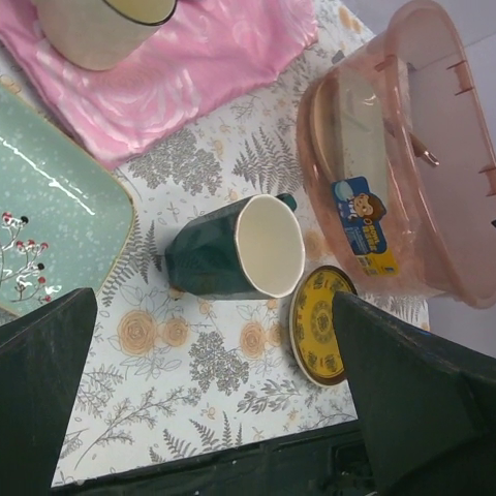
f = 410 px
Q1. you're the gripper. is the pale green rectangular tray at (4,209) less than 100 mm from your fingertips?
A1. No

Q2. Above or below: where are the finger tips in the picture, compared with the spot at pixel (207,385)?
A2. Above

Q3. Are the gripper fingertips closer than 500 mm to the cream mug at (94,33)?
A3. Yes

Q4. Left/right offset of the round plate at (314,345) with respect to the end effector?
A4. 124 mm right

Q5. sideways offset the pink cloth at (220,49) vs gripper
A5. 4 mm right

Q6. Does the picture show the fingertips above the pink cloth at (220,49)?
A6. No

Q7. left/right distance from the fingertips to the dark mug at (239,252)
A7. 17 mm right

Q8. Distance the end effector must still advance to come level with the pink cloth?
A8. Around 401 mm

